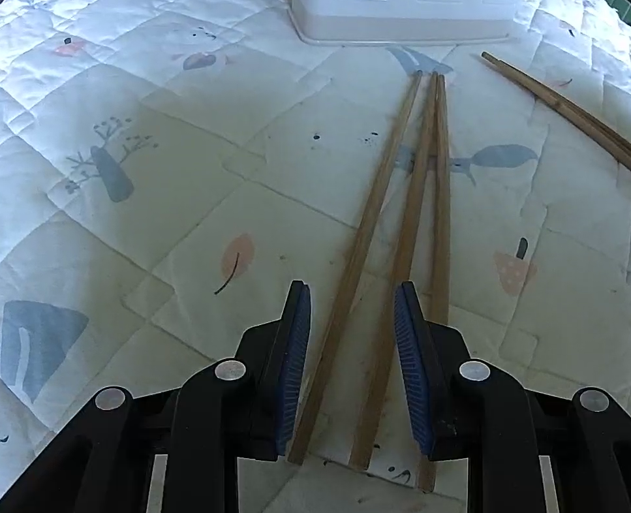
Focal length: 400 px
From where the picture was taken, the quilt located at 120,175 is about 18.3 centimetres away.
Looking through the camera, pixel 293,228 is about 17.8 centimetres away.
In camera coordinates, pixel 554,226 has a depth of 19.1 centimetres.
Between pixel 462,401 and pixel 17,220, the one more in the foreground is pixel 462,401.
